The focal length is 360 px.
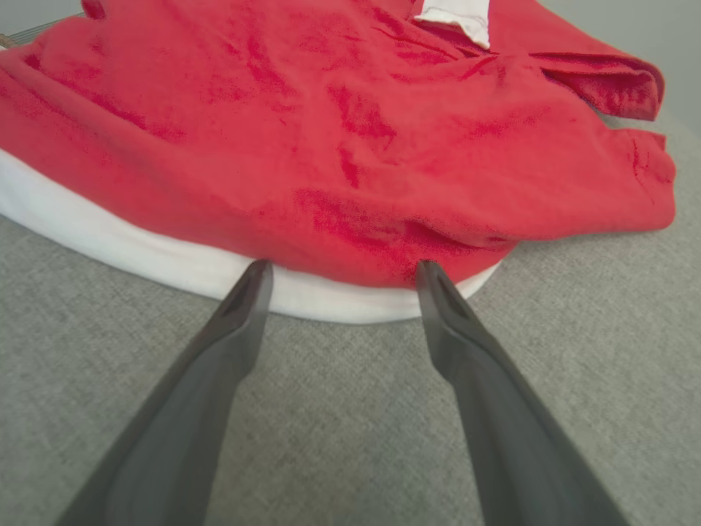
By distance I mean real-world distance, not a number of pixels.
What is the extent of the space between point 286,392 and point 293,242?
0.046 m

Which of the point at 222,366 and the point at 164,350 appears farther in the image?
the point at 164,350

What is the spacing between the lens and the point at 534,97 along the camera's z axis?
16.6 centimetres

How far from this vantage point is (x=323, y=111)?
148 mm

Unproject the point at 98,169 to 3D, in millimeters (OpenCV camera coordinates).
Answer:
(-86, -32, 116)

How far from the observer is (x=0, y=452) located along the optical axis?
87 millimetres

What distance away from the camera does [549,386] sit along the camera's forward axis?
0.126 m

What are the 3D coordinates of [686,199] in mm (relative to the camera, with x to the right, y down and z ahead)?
(190, -36, 200)

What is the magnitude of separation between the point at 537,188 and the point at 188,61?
0.503ft

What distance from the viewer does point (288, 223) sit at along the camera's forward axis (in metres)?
0.115

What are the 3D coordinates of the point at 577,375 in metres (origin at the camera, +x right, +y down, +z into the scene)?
(0.081, 0.040, 0.130)

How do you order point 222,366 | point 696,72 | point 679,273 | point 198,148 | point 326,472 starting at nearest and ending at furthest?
point 222,366 → point 326,472 → point 198,148 → point 679,273 → point 696,72

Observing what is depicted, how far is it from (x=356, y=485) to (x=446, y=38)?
0.224m

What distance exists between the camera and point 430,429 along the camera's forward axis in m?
0.111

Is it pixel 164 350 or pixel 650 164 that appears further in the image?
pixel 650 164

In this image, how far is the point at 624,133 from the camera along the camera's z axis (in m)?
0.181

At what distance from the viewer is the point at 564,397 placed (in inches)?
4.93

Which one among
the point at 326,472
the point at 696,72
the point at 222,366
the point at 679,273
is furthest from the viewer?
the point at 696,72

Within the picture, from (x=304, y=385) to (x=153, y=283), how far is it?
0.059 metres

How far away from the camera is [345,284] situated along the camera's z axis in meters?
0.123

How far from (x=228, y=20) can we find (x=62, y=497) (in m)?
0.189

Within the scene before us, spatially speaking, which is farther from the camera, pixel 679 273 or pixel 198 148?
pixel 679 273

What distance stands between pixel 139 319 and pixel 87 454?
38mm
